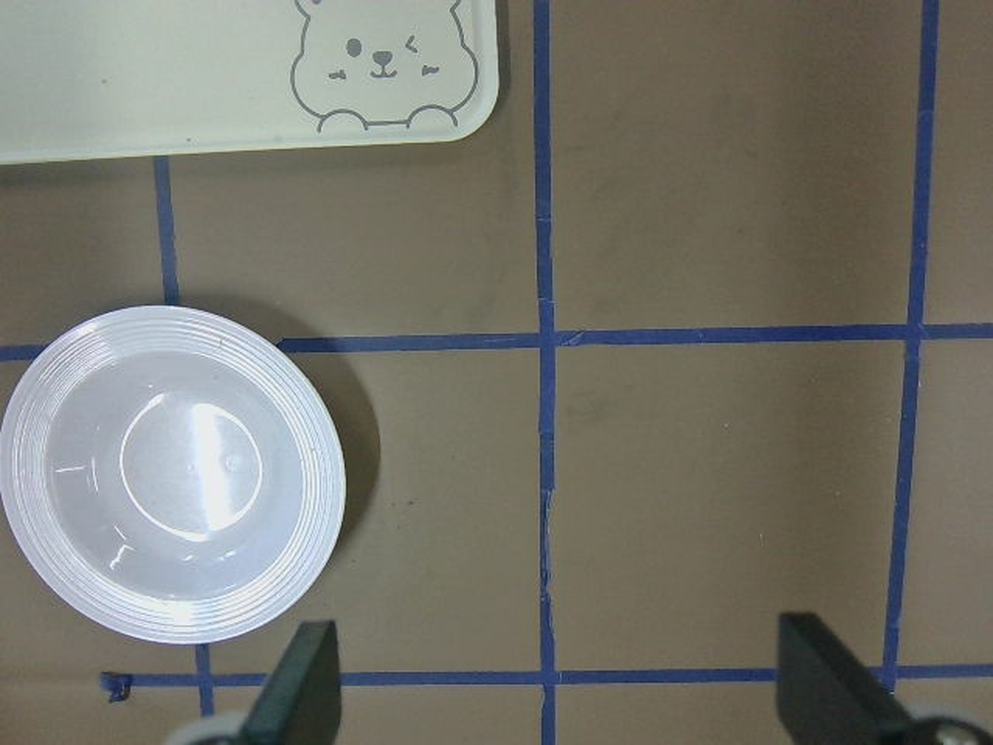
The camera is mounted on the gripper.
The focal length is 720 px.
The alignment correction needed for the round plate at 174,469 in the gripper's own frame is 23.3 cm to the left and 4.4 cm down.
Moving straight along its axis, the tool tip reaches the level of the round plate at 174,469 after 32.4 cm.
